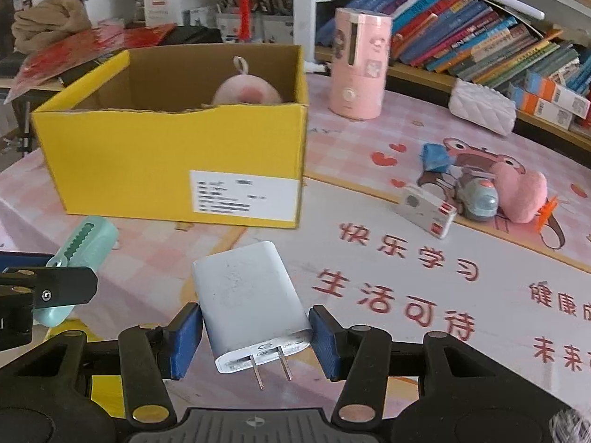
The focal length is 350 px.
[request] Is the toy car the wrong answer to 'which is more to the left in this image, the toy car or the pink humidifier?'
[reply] yes
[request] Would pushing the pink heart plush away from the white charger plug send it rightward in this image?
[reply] yes
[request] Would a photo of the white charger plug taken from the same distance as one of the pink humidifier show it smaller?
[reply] yes
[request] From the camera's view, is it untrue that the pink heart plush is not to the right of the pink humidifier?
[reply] yes
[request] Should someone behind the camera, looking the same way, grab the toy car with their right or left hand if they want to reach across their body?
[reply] left
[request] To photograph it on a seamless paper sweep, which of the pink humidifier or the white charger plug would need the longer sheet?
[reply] the pink humidifier
